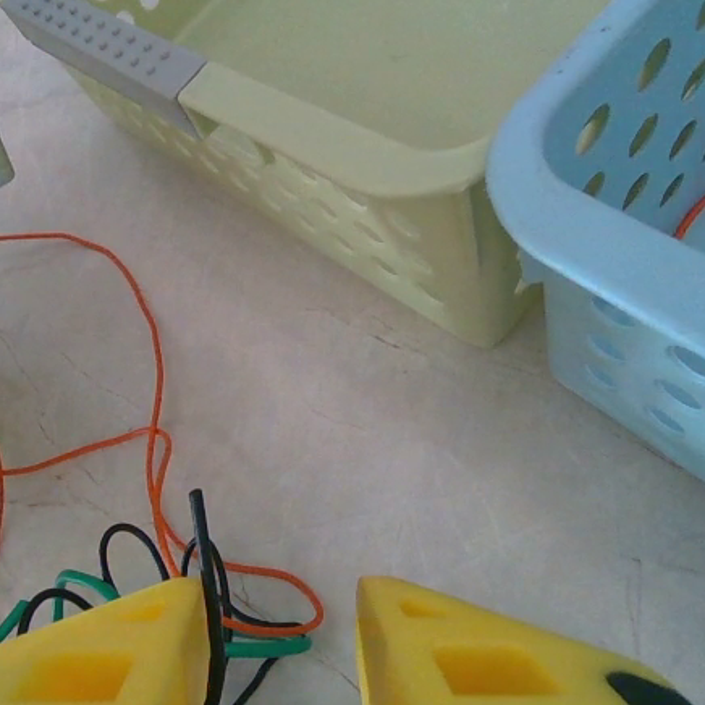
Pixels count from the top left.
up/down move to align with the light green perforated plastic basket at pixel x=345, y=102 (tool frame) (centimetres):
6 up
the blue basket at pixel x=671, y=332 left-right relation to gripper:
right
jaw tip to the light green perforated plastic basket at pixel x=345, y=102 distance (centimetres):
18
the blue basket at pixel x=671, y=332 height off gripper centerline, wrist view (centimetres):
4 up
